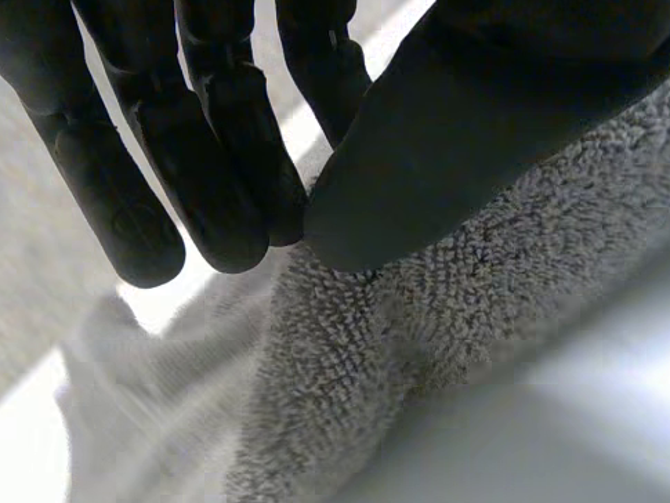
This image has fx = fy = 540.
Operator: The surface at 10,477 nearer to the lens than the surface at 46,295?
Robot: Yes.
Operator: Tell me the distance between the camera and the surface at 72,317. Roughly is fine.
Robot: Somewhere near 641 millimeters.
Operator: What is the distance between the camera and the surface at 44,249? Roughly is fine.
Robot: 621 millimeters.
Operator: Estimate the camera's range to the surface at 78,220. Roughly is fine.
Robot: Its depth is about 637 millimeters.
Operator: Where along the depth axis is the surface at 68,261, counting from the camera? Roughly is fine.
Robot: About 635 millimeters from the camera.
